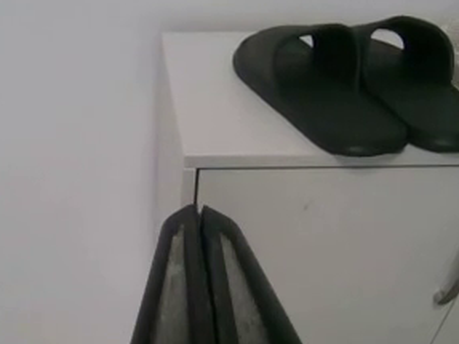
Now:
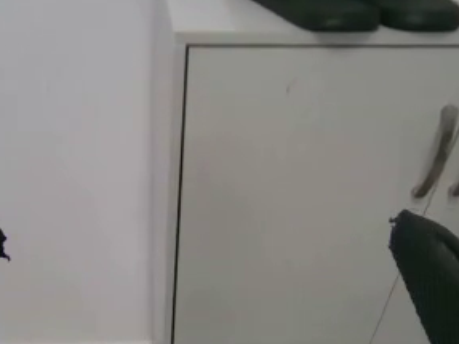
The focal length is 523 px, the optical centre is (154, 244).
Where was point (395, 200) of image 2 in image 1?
[419, 306]
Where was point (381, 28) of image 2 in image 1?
[407, 147]
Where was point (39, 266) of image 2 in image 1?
[37, 327]
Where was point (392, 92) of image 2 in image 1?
[417, 209]
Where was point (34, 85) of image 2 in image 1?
[33, 155]
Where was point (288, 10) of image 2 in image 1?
[308, 129]
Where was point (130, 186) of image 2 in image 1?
[132, 251]
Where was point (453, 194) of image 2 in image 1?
out of view
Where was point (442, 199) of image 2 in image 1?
out of view
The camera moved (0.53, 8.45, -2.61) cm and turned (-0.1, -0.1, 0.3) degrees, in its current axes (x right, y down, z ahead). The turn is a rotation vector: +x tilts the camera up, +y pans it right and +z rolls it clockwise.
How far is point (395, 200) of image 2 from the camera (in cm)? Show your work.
In image 1: (419, 306)
Lens distortion: small
Corrected for the turn = (419, 306) rotated by (0.1, 0.1, -0.3) degrees = (420, 304)
Parallax in y = 304 − 200 = 104 px
Pixels from centre = 304 − 244 = 60 px
Depth = (focal length × move down − pixels from centre × move ahead) / parallax = (523 × 8.45 − 60 × (-2.61)) / 104 = (4419.35 − (-156.6)) / 104 = 4575.95 / 104 = 44.0 cm
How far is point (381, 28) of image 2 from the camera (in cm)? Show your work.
In image 1: (407, 147)
Lens distortion: small
Corrected for the turn = (407, 147) rotated by (0.1, 0.1, -0.3) degrees = (408, 145)
Parallax in y = 145 − 28 = 117 px
Pixels from centre = 145 − 244 = -99 px
Depth = (focal length × move down − pixels from centre × move ahead) / parallax = (523 × 8.45 − (-99) × (-2.61)) / 117 = (4419.35 − 258.39) / 117 = 4160.96 / 117 = 35.6 cm
